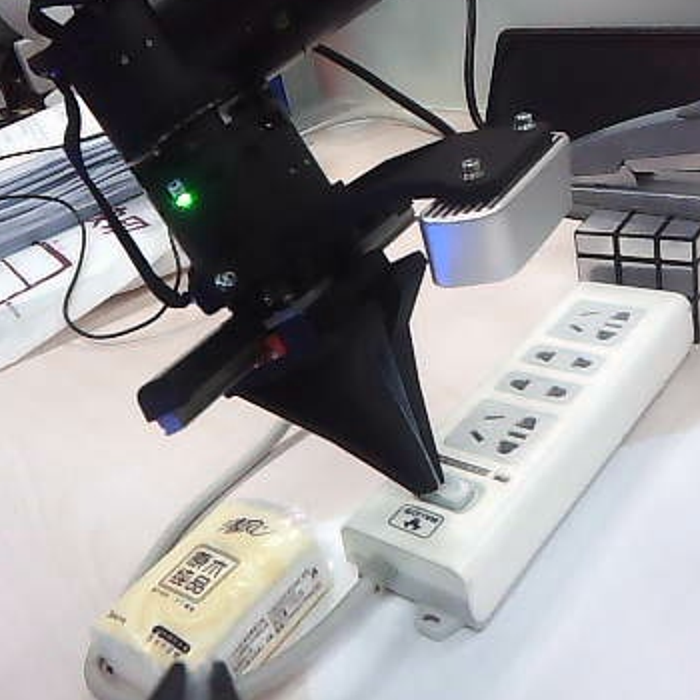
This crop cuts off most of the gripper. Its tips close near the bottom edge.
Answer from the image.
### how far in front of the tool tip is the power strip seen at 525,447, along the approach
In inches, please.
I'd say 8.6 inches.

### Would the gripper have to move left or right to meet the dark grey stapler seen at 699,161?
From what I can see, right.

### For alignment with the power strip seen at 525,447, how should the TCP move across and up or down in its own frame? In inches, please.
To center the power strip seen at 525,447 on the tool axis, the gripper moves 3.9 inches right and 5.8 inches down.

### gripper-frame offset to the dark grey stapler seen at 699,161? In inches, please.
Move 7.6 inches right, 2.9 inches down and 13.2 inches forward.

